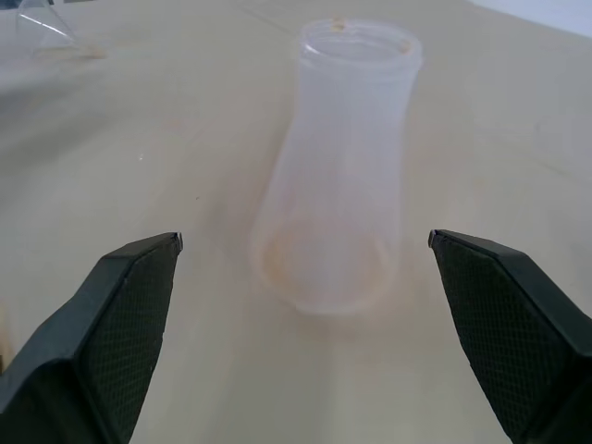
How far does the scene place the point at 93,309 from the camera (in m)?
0.060

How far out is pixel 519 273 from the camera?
0.223ft

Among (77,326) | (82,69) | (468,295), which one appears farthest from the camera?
(82,69)

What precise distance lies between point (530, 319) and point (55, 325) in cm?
7.9

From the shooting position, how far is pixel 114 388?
0.205 feet

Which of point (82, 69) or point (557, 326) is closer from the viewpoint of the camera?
point (557, 326)

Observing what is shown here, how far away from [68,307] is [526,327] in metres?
0.079

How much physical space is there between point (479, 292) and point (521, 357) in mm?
16

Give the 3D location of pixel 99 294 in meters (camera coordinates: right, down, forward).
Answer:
(-0.034, 0.013, 0.063)

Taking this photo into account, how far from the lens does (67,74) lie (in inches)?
15.28

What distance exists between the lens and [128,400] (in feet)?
0.220

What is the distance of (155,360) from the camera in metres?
0.080

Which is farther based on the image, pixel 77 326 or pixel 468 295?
pixel 468 295

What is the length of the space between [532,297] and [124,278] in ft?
0.240

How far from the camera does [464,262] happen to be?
84 millimetres

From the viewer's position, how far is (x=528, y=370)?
0.063m

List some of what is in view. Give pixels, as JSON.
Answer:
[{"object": "small clear funnel", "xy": [47, 29]}]

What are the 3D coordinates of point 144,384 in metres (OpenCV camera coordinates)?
(-0.030, 0.033, 0.073)
